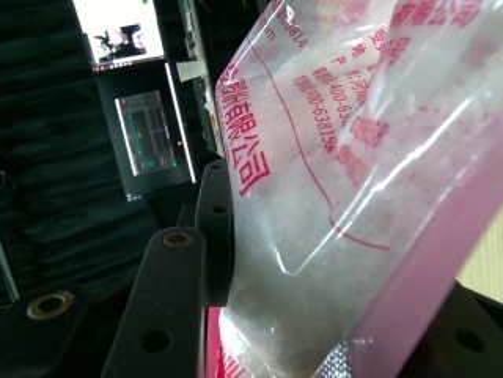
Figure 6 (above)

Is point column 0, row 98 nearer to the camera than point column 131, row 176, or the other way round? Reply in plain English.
Point column 131, row 176, I think.
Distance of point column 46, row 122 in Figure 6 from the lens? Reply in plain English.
It's 7.3 feet away.
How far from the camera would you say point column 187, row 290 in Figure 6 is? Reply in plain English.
It's about 0.2 feet away.
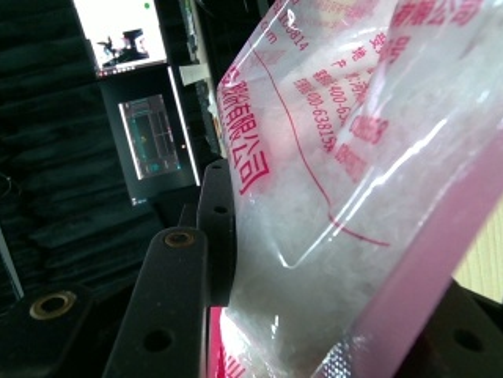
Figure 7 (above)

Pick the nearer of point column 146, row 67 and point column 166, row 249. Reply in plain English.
Looks like point column 166, row 249.
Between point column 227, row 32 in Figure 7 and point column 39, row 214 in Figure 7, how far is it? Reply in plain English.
Roughly 5.8 feet.
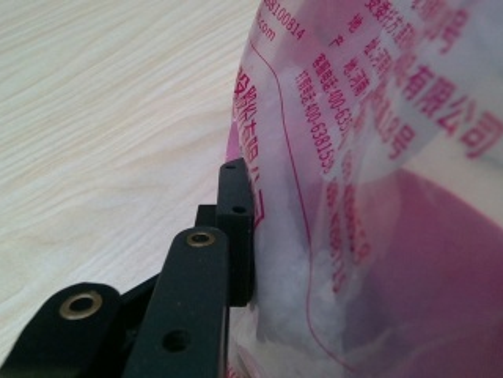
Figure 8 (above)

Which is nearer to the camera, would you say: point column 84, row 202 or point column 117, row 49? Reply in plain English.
The closer one is point column 84, row 202.
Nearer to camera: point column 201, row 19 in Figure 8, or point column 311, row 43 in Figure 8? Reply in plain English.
Point column 311, row 43 in Figure 8.
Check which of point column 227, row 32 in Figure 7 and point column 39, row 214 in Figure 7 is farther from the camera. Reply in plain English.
That would be point column 39, row 214 in Figure 7.
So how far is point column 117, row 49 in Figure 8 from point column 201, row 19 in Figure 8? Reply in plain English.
Around 0.2 feet.
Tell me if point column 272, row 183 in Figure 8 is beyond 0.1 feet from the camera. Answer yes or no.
Yes
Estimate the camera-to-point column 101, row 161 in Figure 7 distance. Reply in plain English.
Approximately 7.6 feet.
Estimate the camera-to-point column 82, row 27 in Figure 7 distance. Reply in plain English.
Roughly 5.5 feet from the viewpoint.
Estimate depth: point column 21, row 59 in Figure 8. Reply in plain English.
Close to 0.7 feet.
